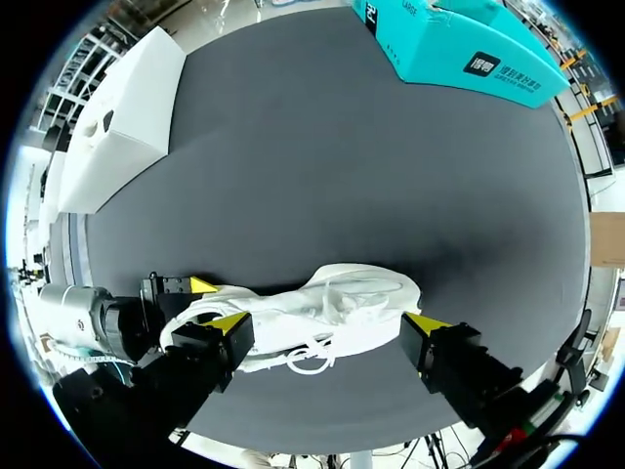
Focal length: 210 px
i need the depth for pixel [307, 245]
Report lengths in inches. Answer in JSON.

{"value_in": 9.8}

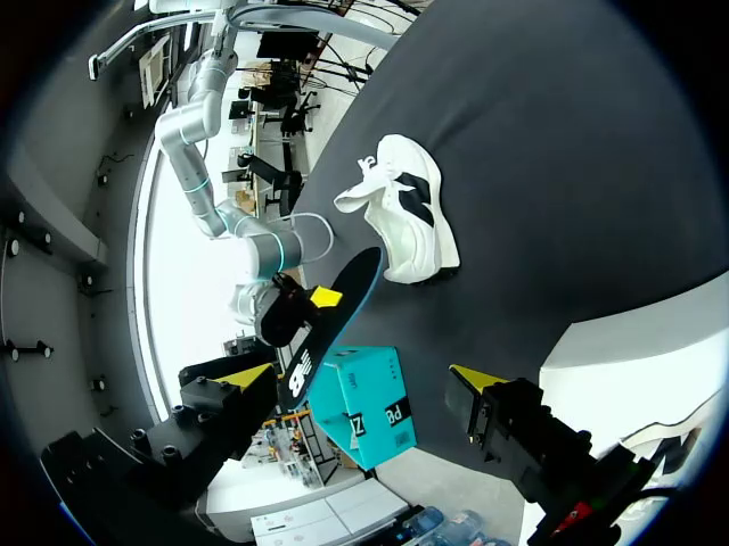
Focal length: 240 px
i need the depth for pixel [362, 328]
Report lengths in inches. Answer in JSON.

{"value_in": 27.1}

